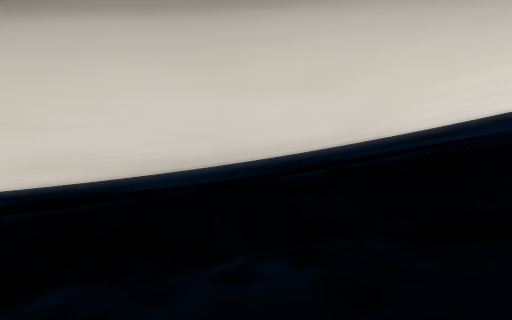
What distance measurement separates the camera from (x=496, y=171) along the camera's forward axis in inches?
5.15

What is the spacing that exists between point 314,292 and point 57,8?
0.151 metres

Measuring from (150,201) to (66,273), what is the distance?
0.036 m

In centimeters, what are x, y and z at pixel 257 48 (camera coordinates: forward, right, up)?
(19.5, 0.1, 7.4)

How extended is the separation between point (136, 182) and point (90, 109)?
279 millimetres

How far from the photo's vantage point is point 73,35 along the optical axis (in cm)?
14.9

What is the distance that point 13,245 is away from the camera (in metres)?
0.100

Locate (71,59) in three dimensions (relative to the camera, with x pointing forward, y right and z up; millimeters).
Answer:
(172, -108, 59)

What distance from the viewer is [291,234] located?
11.0 centimetres

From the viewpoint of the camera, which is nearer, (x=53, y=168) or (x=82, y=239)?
(x=82, y=239)

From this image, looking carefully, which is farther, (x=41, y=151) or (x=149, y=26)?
(x=41, y=151)

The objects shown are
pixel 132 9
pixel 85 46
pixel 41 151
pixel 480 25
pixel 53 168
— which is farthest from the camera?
pixel 53 168

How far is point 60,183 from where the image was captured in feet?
2.658

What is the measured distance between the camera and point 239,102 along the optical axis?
0.311 meters

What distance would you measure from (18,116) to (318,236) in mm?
274

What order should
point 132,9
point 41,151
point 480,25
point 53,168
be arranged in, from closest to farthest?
1. point 132,9
2. point 480,25
3. point 41,151
4. point 53,168

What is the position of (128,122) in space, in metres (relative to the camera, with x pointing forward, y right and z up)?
(0.321, -0.139, 0.041)

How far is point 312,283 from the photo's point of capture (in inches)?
2.58

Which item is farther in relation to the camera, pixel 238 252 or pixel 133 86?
pixel 133 86

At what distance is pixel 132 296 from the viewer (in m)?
0.076

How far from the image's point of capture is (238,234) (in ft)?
0.363

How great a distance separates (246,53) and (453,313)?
7.31 inches
